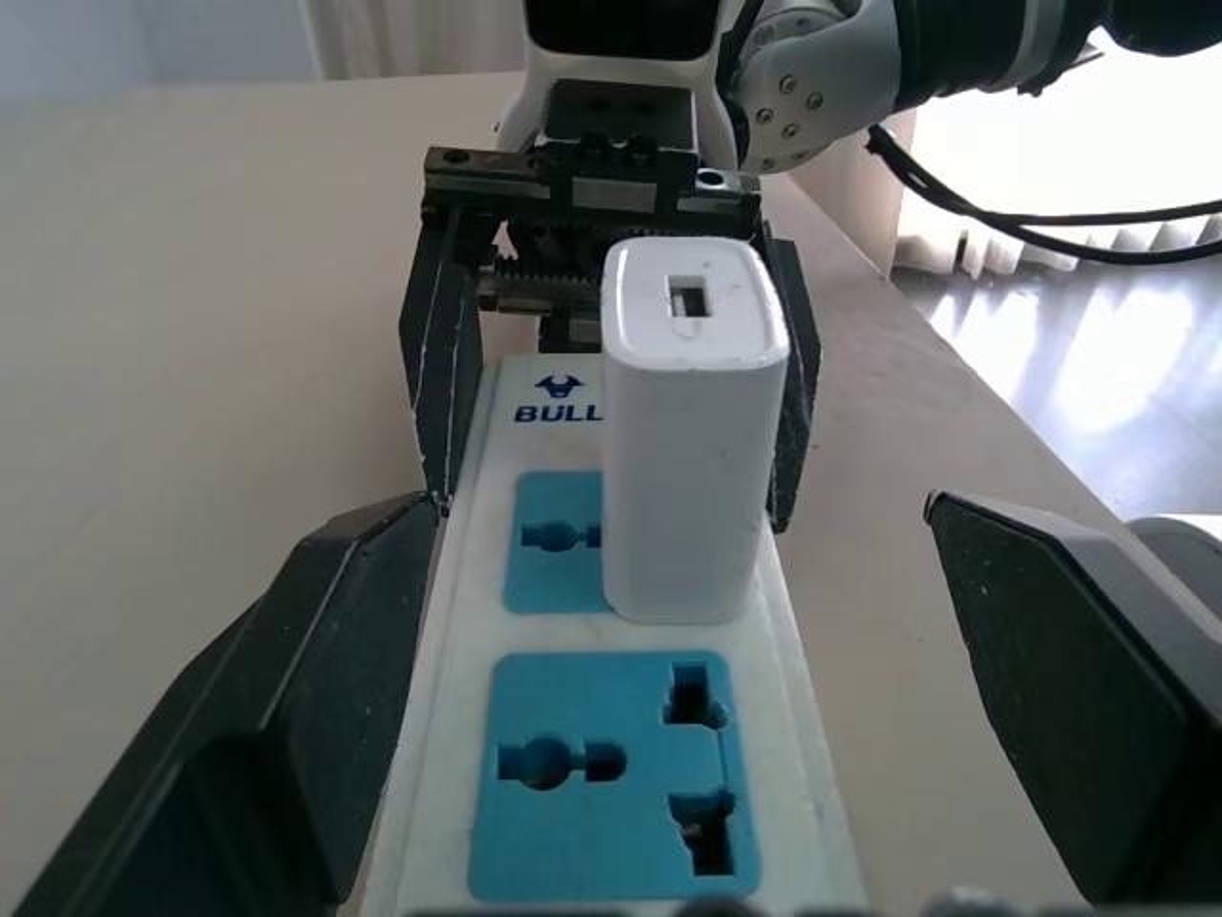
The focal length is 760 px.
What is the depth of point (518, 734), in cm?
10.1
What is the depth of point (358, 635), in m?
0.074
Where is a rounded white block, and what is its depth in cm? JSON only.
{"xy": [694, 323], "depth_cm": 10.1}
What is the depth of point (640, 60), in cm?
18.9
